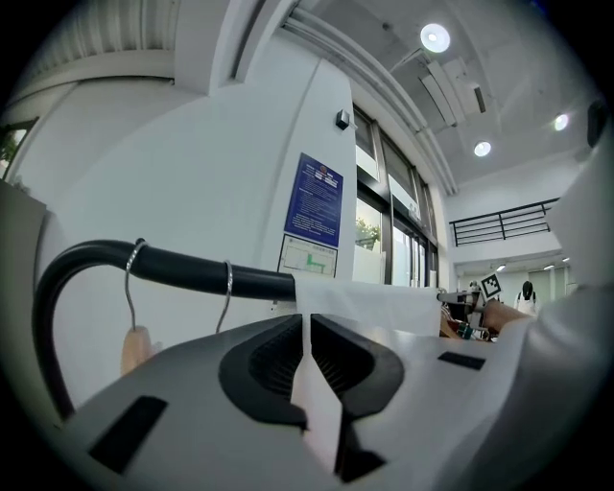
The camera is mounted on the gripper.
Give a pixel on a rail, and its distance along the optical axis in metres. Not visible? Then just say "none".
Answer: (193,274), 0.08 m
